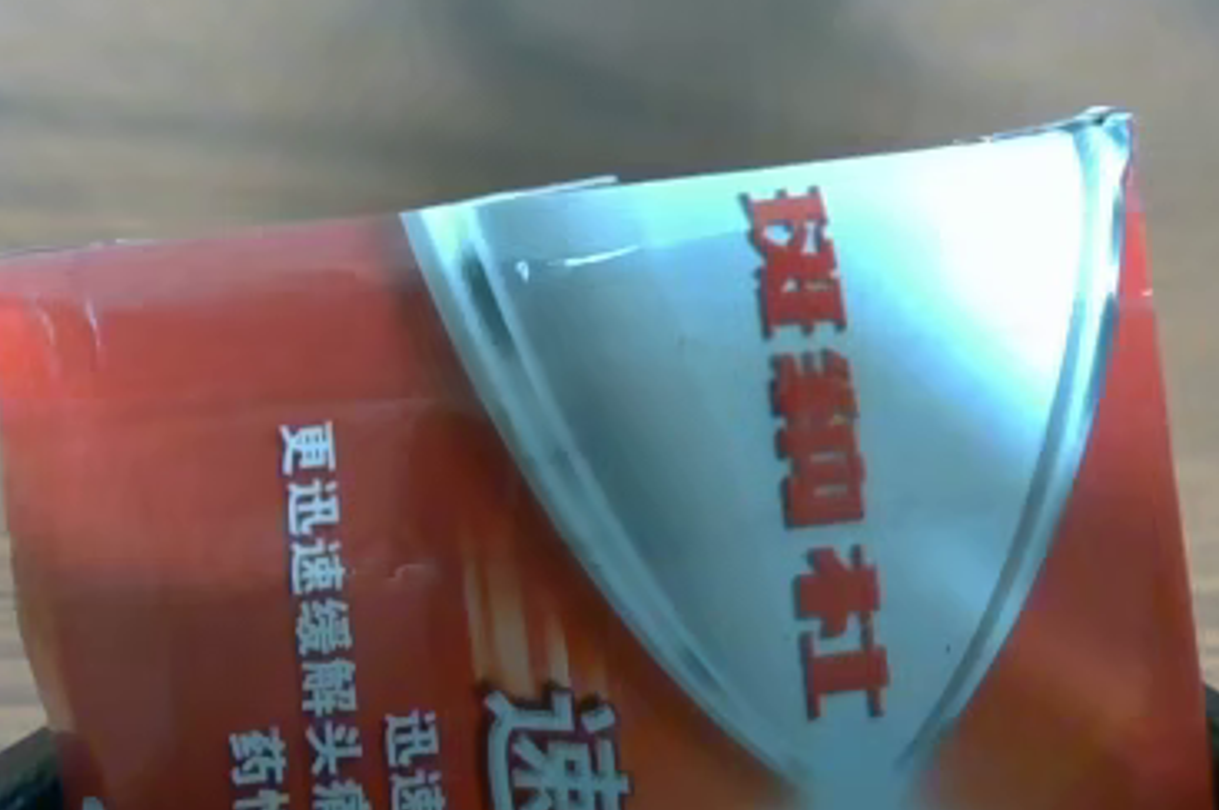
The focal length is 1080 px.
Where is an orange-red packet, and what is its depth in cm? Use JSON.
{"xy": [602, 589], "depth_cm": 7.4}
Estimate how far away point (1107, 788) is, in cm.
7.5
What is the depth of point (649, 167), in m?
0.26
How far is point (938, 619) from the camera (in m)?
0.07
